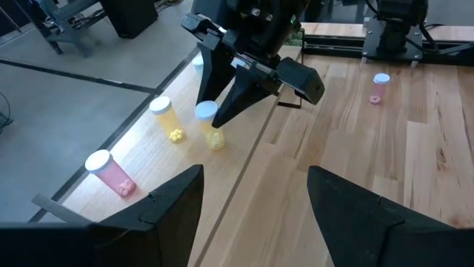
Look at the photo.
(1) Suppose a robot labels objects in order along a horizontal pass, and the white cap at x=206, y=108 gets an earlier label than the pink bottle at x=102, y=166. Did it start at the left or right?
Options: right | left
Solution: right
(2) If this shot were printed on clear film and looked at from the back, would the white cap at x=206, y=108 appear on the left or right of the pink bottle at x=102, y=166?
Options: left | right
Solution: left
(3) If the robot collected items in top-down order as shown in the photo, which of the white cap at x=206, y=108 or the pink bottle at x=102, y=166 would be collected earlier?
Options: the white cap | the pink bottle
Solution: the white cap
